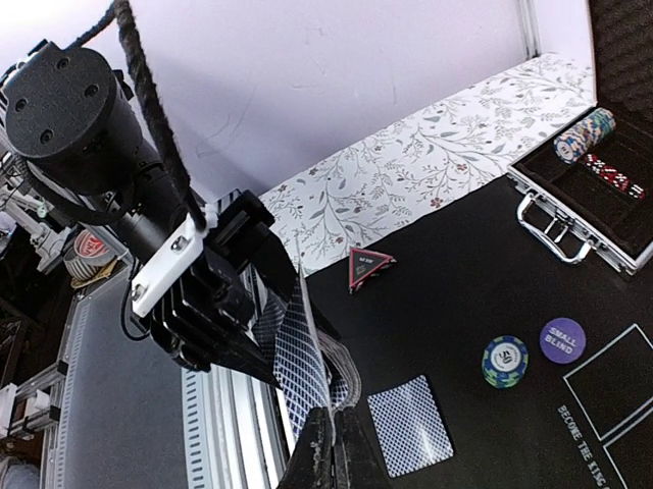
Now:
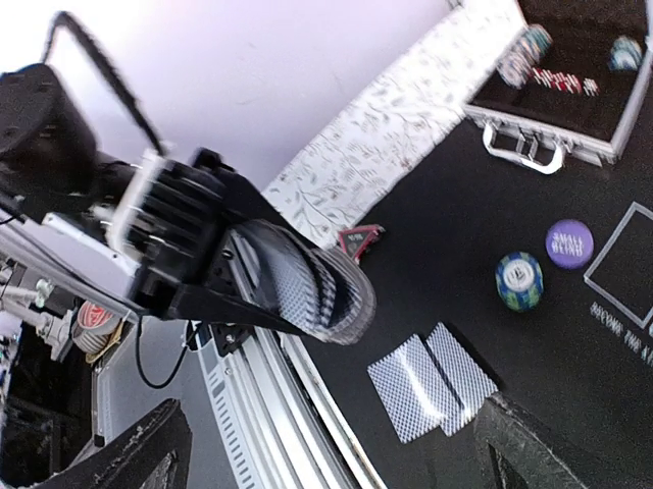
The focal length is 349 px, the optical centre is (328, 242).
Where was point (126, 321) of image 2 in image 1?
[120, 260]
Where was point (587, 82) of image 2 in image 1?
[635, 188]
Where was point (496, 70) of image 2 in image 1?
[552, 140]
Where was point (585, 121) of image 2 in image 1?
[617, 226]
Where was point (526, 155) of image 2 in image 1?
[553, 239]
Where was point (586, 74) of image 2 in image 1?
[636, 177]
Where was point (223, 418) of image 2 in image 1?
[190, 388]
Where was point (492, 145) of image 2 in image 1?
[524, 214]
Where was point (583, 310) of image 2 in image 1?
[551, 407]
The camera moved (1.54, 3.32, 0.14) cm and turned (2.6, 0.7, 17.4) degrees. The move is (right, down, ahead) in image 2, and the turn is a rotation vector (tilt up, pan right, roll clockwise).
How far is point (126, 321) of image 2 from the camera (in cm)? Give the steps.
Match in image 1: (120, 260)
Lens distortion: too large to triangulate
Depth by eye ≈ 71.1 cm
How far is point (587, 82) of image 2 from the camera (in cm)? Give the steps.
Match in image 1: (635, 188)
Lens distortion: too large to triangulate
Depth by eye ≈ 30.9 cm
